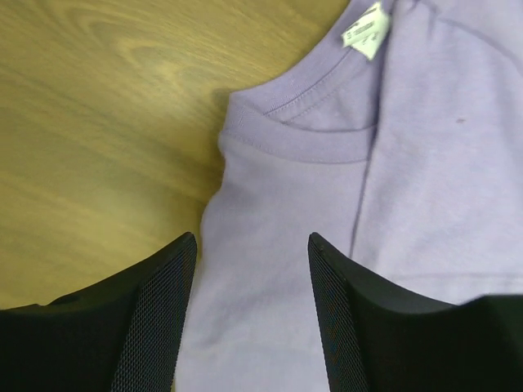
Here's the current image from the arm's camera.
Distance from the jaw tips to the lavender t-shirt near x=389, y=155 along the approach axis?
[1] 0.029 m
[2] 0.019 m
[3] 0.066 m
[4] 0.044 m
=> 3
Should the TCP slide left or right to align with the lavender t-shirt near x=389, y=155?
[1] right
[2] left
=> 1
